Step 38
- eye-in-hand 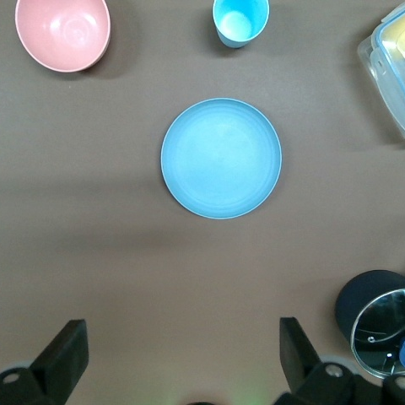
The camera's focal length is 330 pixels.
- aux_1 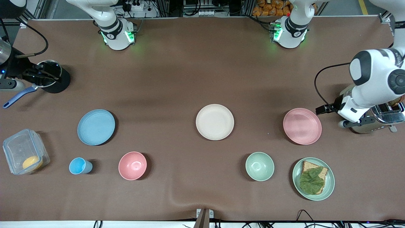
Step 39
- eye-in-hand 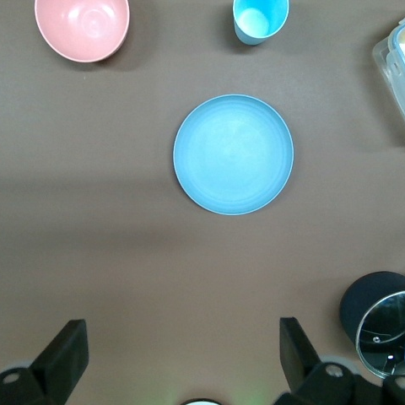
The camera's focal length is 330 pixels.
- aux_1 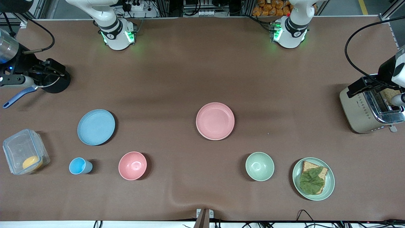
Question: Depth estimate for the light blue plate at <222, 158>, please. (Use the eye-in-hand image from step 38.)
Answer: Approximately 0.556 m.

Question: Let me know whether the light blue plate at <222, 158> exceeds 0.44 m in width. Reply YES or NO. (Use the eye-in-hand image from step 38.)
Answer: NO

